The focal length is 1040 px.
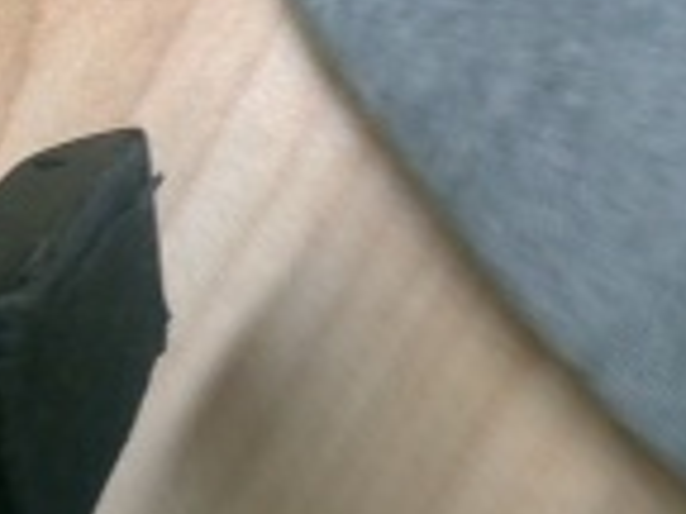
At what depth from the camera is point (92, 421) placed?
8.4 centimetres

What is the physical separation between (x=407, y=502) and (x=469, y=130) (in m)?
0.043

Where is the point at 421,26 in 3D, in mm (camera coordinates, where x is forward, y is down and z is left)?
(127, -29, -10)

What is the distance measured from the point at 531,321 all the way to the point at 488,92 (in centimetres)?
2.9

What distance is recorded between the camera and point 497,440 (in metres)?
0.110

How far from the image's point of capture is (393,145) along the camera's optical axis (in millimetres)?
123

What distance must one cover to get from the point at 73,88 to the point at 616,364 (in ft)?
0.239

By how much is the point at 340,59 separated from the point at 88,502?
6.5cm

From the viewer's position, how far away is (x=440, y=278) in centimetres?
11.7

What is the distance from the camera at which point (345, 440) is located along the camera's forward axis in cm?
11.2

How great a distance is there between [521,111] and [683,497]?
0.156 feet

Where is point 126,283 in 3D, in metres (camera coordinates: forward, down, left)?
(0.091, 0.002, 0.018)

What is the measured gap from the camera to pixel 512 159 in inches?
4.72

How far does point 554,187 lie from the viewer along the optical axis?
0.387ft

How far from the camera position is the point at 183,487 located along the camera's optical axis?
112 mm

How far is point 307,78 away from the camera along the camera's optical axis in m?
0.127

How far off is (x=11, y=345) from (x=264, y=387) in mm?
47

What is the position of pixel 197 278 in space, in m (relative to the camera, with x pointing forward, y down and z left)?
(0.120, 0.002, 0.016)
